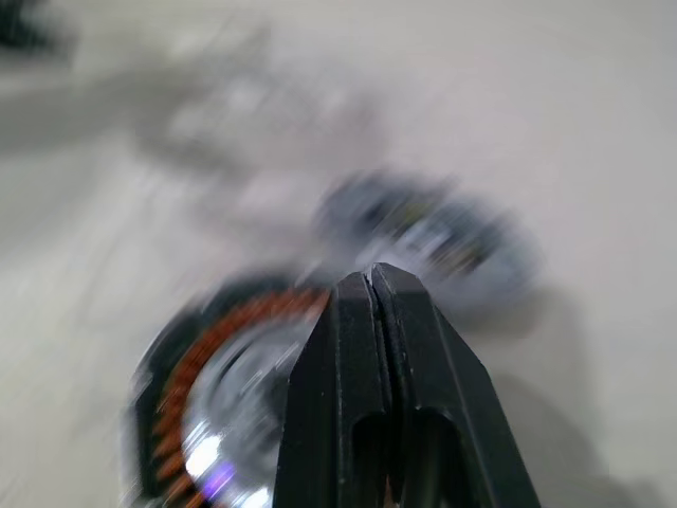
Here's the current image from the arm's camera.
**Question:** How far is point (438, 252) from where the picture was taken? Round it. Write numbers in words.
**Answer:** Eighteen centimetres

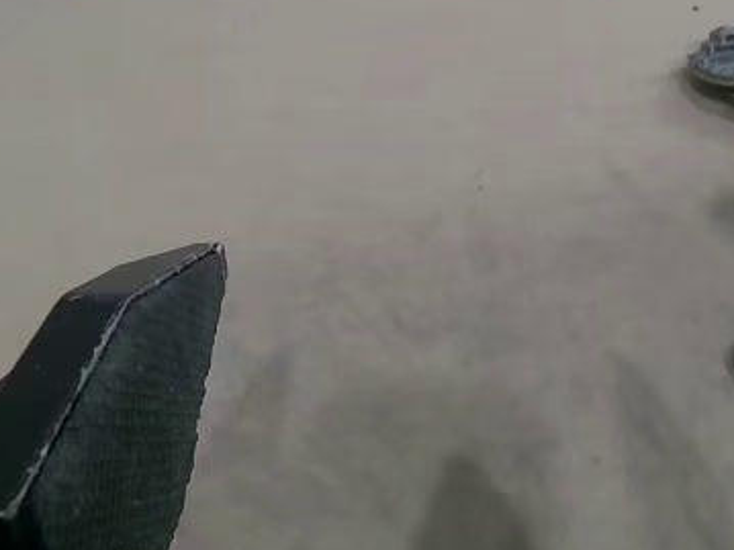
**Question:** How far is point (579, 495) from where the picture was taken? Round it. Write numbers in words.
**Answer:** Fifteen centimetres

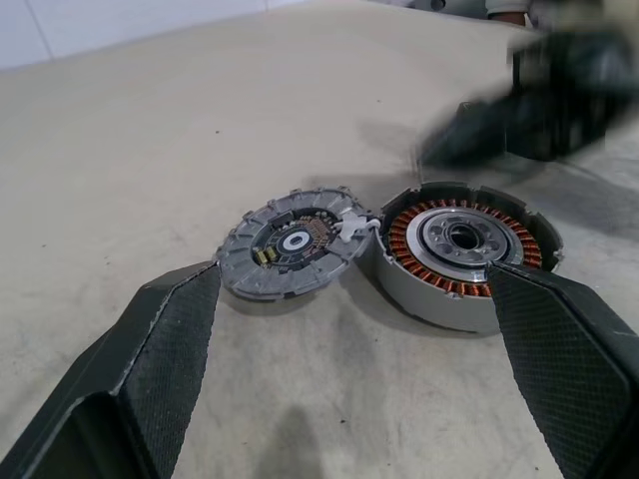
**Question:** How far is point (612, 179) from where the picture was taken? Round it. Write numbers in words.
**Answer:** Twenty-nine centimetres

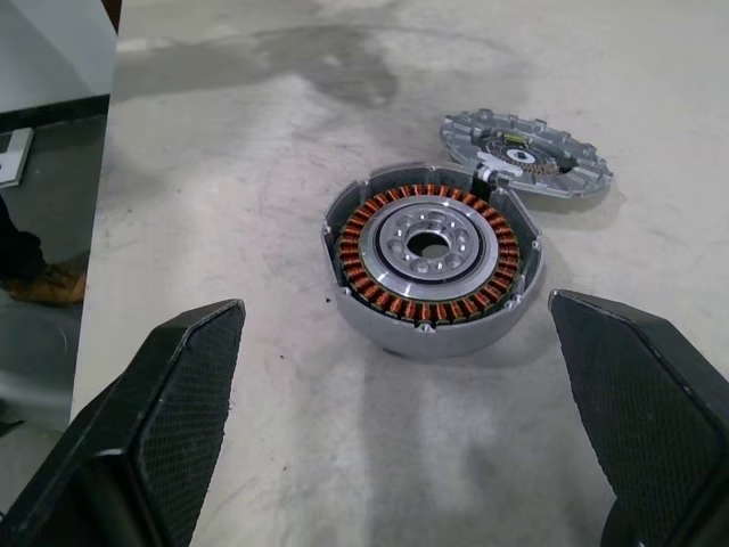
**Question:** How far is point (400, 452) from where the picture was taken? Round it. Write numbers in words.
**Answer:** Seventeen centimetres

